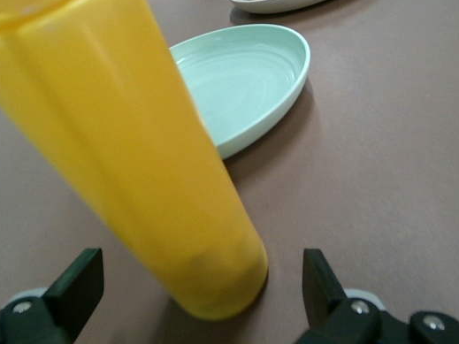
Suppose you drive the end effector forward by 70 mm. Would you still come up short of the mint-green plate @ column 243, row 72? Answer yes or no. yes
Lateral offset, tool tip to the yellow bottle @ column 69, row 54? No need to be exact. left by 26 mm
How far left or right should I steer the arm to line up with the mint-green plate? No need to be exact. right by 25 mm
